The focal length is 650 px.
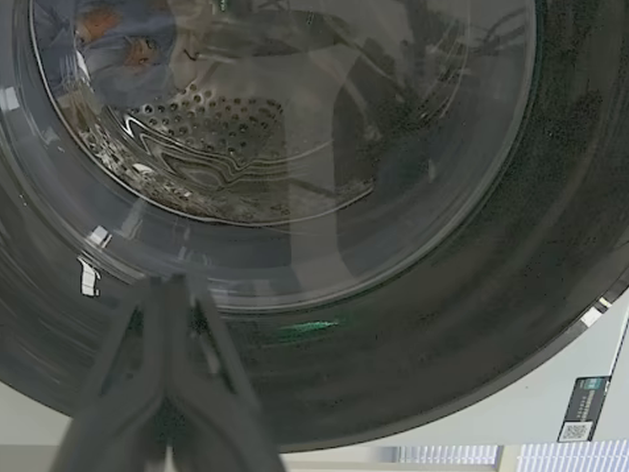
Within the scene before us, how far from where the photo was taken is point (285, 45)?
0.35m

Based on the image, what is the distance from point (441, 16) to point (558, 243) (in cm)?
12.9

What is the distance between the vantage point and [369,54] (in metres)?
0.35

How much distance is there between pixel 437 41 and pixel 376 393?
19.7 cm

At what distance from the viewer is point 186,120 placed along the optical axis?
1.190 ft

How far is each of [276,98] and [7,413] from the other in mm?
300

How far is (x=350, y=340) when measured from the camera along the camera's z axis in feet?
1.25

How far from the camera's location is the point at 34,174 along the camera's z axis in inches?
13.37

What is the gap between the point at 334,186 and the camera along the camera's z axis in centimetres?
38.3

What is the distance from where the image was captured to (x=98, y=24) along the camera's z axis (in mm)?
324

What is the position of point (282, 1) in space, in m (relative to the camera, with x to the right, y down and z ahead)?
(-0.016, -0.123, 0.332)

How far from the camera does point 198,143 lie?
1.215 ft

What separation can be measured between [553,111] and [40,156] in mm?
269

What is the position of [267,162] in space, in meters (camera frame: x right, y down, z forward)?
(-0.028, -0.043, 0.378)

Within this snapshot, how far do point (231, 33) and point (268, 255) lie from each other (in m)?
0.14

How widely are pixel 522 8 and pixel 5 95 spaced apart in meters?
0.26

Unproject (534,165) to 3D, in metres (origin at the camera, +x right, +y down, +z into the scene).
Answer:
(0.107, -0.036, 0.341)

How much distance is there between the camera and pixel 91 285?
14.12 inches
